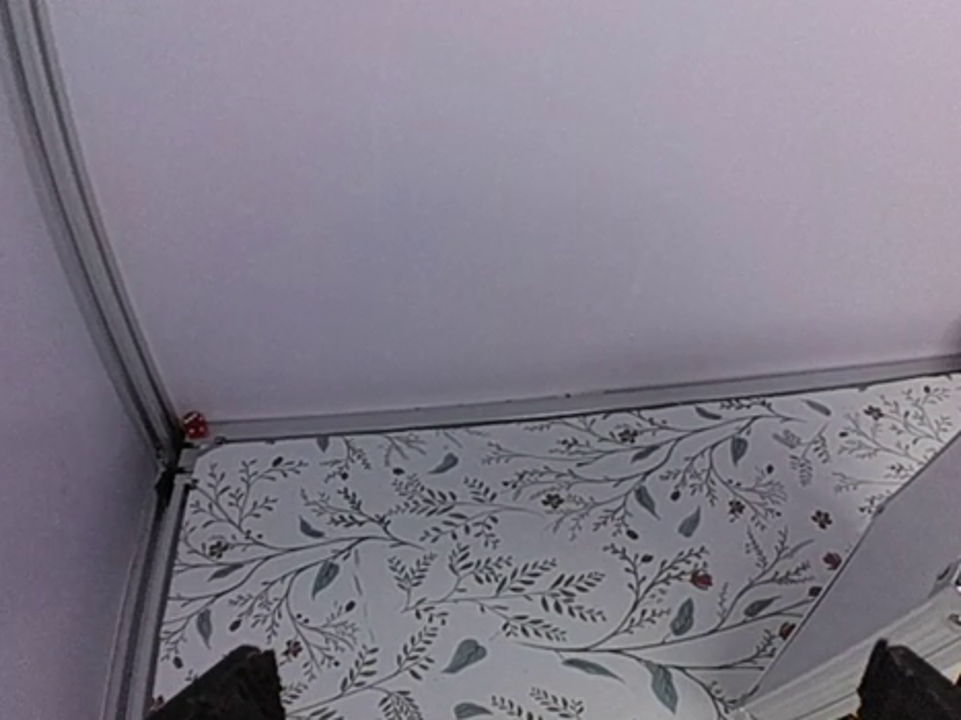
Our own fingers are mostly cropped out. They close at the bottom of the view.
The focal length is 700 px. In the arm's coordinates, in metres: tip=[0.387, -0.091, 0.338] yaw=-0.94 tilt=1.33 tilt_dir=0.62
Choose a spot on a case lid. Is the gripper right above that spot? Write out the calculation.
Case lid: at (939, 566)
Going straight down, the gripper lands: below the picture
Error right in the picture ≈ 0.148 m
Error up in the picture ≈ 0.090 m
Picture right, in the arm's axes = (cos(yaw), sin(yaw)) = (cos(-0.94), sin(-0.94)) = (0.590, -0.808)
Picture up, in the arm's axes = (-sin(yaw), cos(yaw)) = (0.808, 0.590)
Move = error right * picture right + error up * picture up = 0.148 * (0.590, -0.808) + 0.090 * (0.808, 0.590) = (0.160, -0.066) m
Target = tip + move = (0.387, -0.091) + (0.160, -0.066) = (0.547, -0.157) m
Length of the move = sqrt(0.160^2 + (-0.066)^2) = 0.173 m
Lined up (within 0.02 m)? 0.173 >= 0.02, so no
